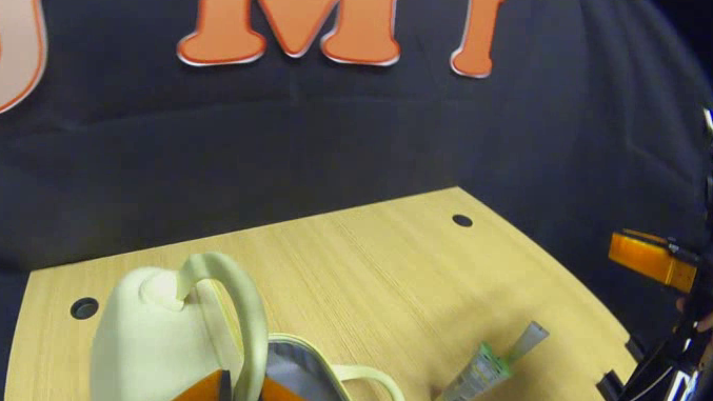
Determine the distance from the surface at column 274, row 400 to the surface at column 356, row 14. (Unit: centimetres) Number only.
29.3
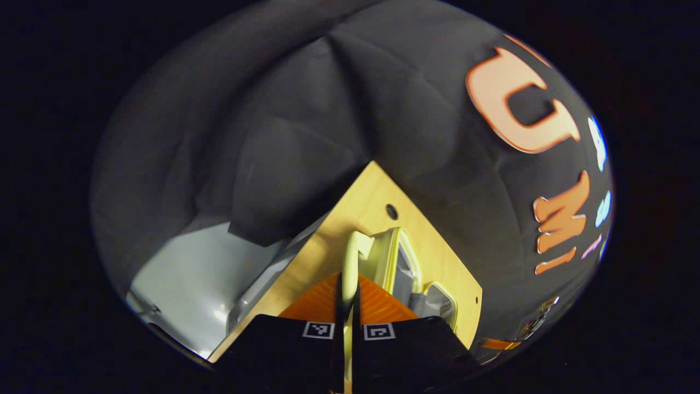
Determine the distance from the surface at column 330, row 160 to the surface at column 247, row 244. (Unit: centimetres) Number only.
71.5
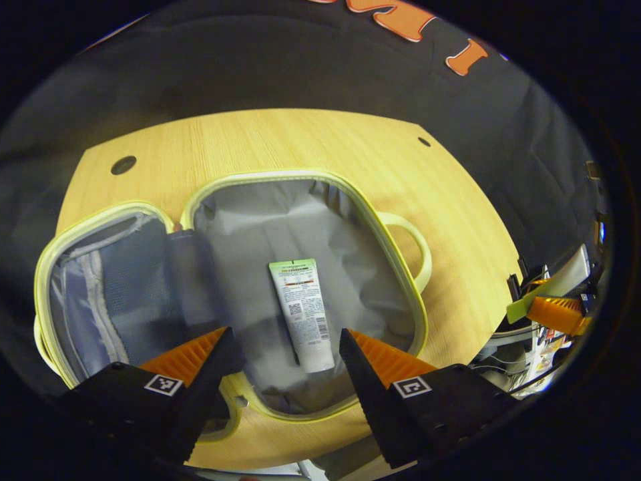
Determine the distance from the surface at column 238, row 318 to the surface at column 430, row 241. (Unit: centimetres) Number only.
36.9
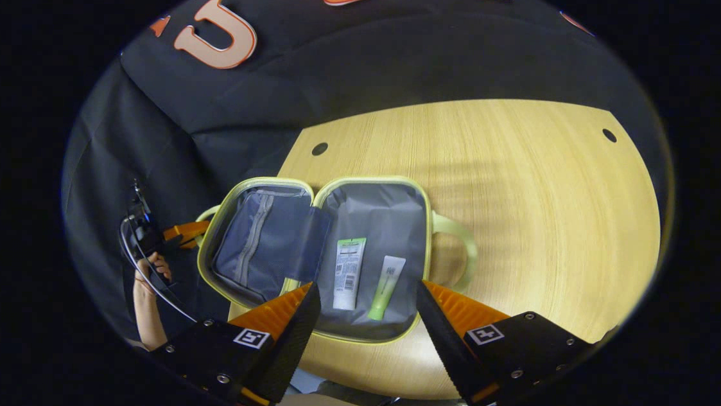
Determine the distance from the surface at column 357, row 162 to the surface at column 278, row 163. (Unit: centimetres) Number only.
43.9
